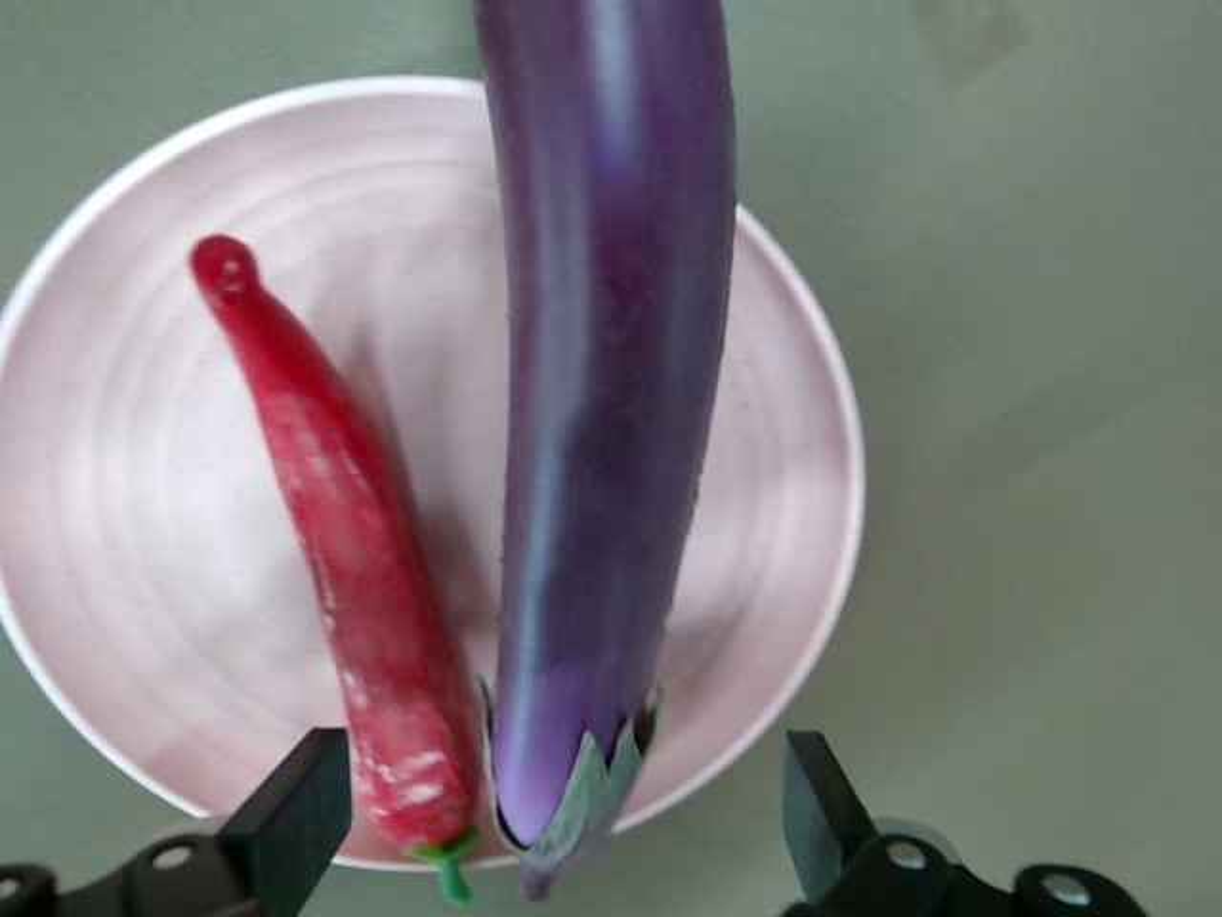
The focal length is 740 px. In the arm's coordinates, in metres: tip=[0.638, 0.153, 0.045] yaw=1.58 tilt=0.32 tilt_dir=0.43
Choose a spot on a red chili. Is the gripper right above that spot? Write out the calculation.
Red chili: at (346, 554)
Going straight down, the gripper lands at: (570, 746)
Gap right in the image ≈ -0.047 m
Gap up in the image ≈ 0.040 m
Image right, in the arm's axes = (cos(yaw), sin(yaw)) = (cos(1.58), sin(1.58)) = (-0.009, 1.000)
Image up, in the arm's axes = (-sin(yaw), cos(yaw)) = (-1.000, -0.009)
Move = gap right × image right + gap up × image up = -0.047 × (-0.009, 1.000) + 0.040 × (-1.000, -0.009) = (-0.040, -0.047) m
New position = tip + move = (0.638, 0.153) + (-0.040, -0.047) = (0.598, 0.106) m
Distance to move = √((-0.040)² + (-0.047)²) = 0.062 m
Lined up (within 0.02 m)? 0.062 ≥ 0.02, so no
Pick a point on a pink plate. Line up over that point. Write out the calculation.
Pink plate: at (153, 574)
Going straight down, the gripper lands at: (570, 746)
Gap right in the image ≈ -0.099 m
Gap up in the image ≈ 0.029 m
Image right, in the arm's axes = (cos(yaw), sin(yaw)) = (cos(1.58), sin(1.58)) = (-0.009, 1.000)
Image up, in the arm's axes = (-sin(yaw), cos(yaw)) = (-1.000, -0.009)
Move = gap right × image right + gap up × image up = -0.099 × (-0.009, 1.000) + 0.029 × (-1.000, -0.009) = (-0.028, -0.099) m
New position = tip + move = (0.638, 0.153) + (-0.028, -0.099) = (0.610, 0.054) m
Distance to move = √((-0.028)² + (-0.099)²) = 0.103 m
Lined up to begin with (within 0.02 m)? 0.103 ≥ 0.02, so no
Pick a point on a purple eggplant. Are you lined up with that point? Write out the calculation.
Purple eggplant: at (600, 419)
Going straight down, the gripper lands at: (570, 746)
Gap right in the image ≈ 0.007 m
Gap up in the image ≈ 0.083 m
Image right, in the arm's axes = (cos(yaw), sin(yaw)) = (cos(1.58), sin(1.58)) = (-0.009, 1.000)
Image up, in the arm's axes = (-sin(yaw), cos(yaw)) = (-1.000, -0.009)
Move = gap right × image right + gap up × image up = 0.007 × (-0.009, 1.000) + 0.083 × (-1.000, -0.009) = (-0.083, 0.006) m
New position = tip + move = (0.638, 0.153) + (-0.083, 0.006) = (0.555, 0.159) m
Distance to move = √((-0.083)² + 0.006²) = 0.083 m
Lined up (within 0.02 m)? 0.083 ≥ 0.02, so no
